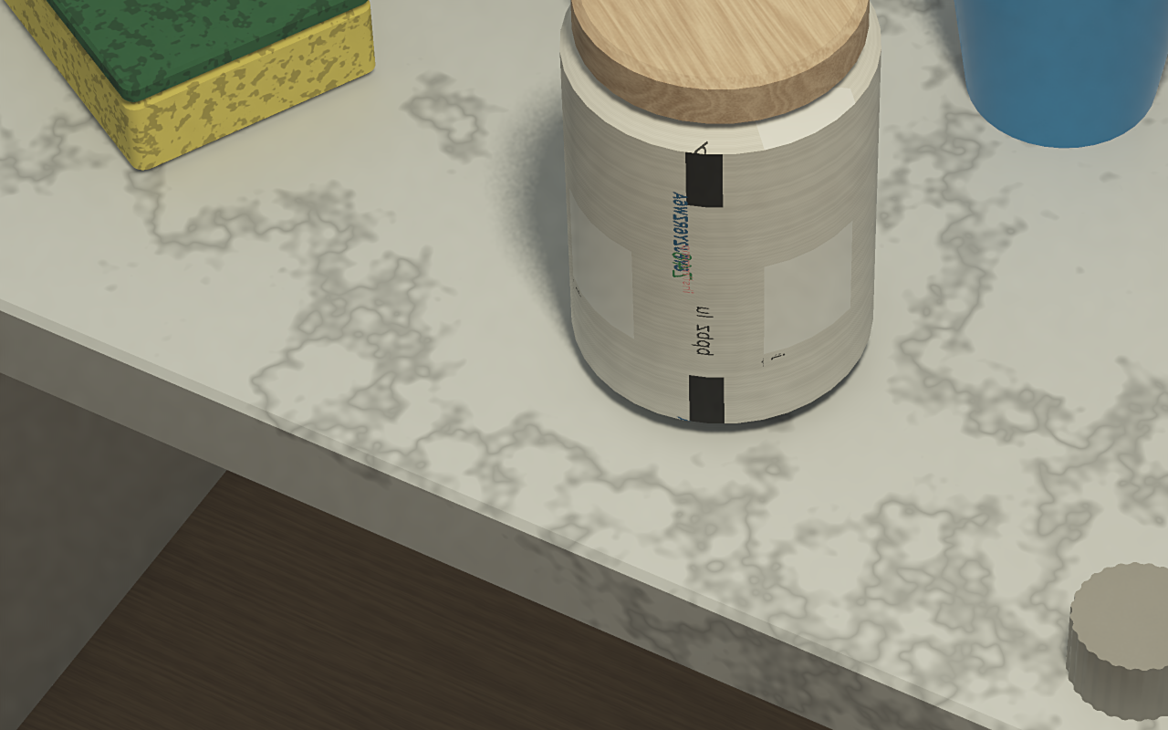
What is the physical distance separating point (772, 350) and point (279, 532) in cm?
88.5

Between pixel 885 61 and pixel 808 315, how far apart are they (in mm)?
135

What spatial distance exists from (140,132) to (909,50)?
20.8 cm

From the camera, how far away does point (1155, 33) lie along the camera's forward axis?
1149 mm

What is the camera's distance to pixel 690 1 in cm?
104.3

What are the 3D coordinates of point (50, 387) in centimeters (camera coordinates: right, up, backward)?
(-13.9, -0.6, -116.4)

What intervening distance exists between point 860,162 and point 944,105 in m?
0.128

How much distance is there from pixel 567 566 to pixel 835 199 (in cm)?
11.4

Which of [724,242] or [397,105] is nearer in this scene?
[724,242]

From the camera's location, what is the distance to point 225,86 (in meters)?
1.173

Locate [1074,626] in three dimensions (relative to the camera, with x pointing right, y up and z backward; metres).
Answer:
(0.115, -0.061, -1.045)

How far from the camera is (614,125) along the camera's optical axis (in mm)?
1044

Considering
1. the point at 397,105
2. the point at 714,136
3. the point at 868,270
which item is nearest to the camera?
the point at 714,136

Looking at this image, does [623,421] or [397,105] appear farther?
[397,105]

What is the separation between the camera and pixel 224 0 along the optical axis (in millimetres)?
1176

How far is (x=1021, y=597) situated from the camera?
1076mm

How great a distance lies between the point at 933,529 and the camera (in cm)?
109.1

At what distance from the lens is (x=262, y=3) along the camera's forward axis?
3.856ft

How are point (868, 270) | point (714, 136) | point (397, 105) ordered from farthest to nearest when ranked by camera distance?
point (397, 105)
point (868, 270)
point (714, 136)

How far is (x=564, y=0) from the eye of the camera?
122.0 centimetres

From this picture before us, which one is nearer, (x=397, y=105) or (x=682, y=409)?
(x=682, y=409)

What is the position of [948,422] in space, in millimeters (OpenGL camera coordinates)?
(91, -14, -1114)

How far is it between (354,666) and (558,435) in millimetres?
801
